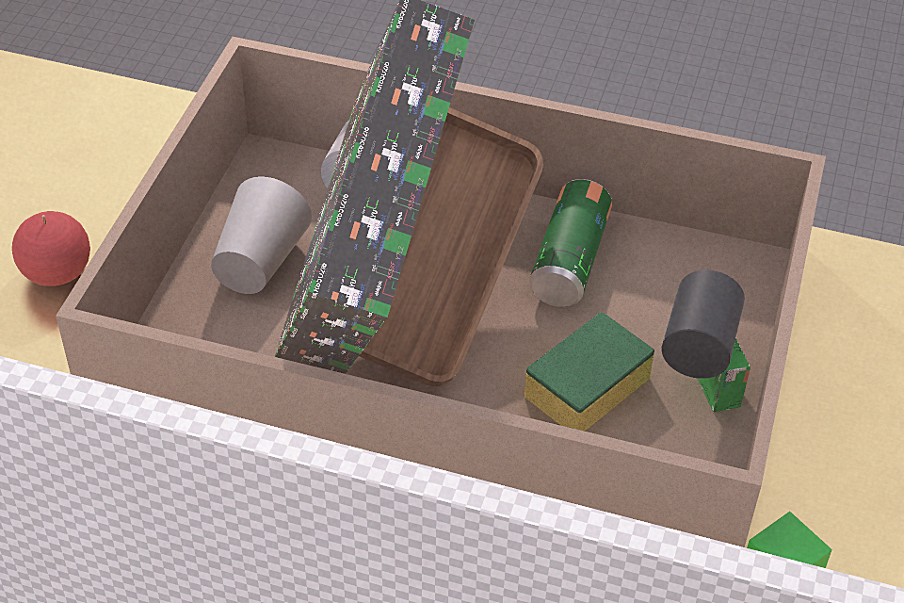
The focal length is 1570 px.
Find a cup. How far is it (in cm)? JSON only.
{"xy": [259, 234], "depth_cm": 146.6}
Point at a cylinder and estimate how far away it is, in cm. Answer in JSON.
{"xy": [703, 324], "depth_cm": 133.1}
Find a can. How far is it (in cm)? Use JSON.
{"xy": [571, 243], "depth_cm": 148.6}
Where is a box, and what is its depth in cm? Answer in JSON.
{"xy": [376, 188], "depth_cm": 120.6}
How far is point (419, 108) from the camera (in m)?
1.23
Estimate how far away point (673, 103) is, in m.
2.92
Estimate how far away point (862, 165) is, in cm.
281.2
